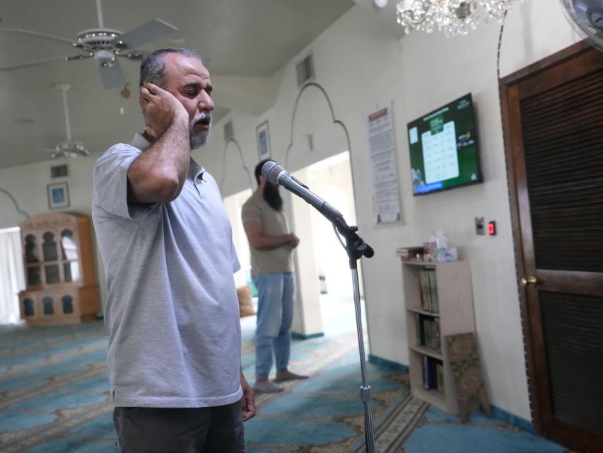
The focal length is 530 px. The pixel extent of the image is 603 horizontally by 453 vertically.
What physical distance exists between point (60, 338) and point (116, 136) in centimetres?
327

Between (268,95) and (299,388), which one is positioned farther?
(268,95)

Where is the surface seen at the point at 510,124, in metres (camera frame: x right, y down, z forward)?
(1.07, -0.52, 2.69)

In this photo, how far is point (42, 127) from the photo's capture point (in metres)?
7.54

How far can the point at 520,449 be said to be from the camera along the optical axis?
8.30ft

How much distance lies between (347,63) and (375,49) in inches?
18.5

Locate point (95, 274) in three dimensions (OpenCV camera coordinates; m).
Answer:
(-3.96, 0.92, 10.25)

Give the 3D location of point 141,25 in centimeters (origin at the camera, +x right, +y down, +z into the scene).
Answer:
(-91, -114, 303)

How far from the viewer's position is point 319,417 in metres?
3.24

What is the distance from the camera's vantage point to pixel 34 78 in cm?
543

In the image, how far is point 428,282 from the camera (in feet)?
11.0

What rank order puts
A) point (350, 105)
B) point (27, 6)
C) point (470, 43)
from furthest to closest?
point (350, 105) > point (27, 6) > point (470, 43)

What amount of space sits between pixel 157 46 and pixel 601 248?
4.08 m

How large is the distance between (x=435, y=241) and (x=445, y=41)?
48.1 inches

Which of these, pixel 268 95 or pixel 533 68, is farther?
pixel 268 95

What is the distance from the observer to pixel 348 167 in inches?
423

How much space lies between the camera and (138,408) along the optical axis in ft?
3.50

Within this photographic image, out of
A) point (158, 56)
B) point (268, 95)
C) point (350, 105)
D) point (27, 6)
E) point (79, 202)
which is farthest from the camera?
point (79, 202)

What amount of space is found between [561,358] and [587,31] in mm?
1544

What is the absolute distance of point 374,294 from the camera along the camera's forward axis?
14.7 ft

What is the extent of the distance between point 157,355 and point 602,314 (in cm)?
195

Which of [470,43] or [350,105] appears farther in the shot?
[350,105]

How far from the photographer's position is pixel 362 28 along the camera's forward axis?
420 centimetres
